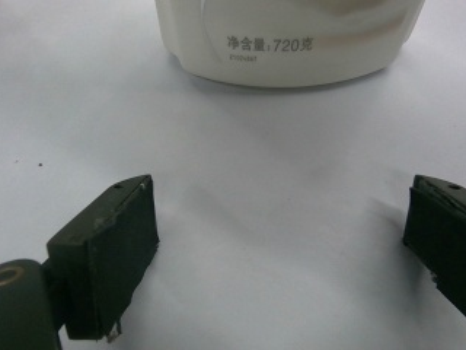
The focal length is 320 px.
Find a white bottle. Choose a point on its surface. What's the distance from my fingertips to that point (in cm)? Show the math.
Where the fingertips would meet: pixel (277, 193), depth ≈ 11.2 cm
White bottle: pixel (257, 43), depth ≈ 10.6 cm
Ahead = object depth - fingertip depth = 10.6 - 11.2 = -0.6 cm
Right of the fingertips ≈ -0.7 cm
Down from the fingertips ≈ -5.1 cm
Straight-line distance = sqrt(ahead^2 + right^2 + down^2) = sqrt((-0.6)^2 + (-0.7)^2 + (-5.1)^2) = 5.2 cm
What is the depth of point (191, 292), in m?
0.095
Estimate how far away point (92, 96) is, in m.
0.130
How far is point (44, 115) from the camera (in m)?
0.125
